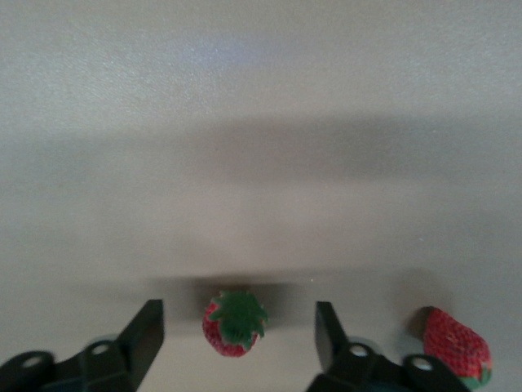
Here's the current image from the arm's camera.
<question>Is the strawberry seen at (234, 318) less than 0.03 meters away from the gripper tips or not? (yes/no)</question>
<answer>yes</answer>
